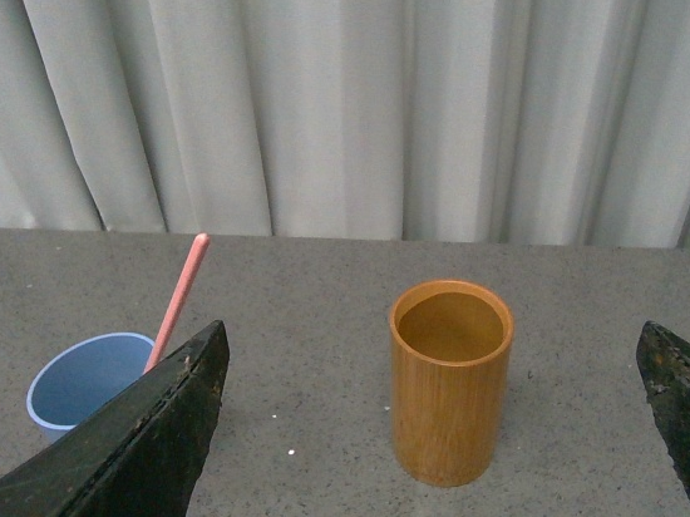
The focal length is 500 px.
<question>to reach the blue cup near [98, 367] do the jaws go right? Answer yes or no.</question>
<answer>no</answer>
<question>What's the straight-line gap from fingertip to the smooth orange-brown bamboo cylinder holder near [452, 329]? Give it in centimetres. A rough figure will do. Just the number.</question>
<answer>28</answer>
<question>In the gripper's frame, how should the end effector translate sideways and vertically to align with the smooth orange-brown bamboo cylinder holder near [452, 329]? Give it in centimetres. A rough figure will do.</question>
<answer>right by 4, down by 19</answer>
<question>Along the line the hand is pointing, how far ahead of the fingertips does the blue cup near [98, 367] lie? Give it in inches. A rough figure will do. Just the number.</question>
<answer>7</answer>
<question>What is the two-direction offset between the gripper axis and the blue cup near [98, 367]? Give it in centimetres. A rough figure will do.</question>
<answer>left by 21, down by 20</answer>
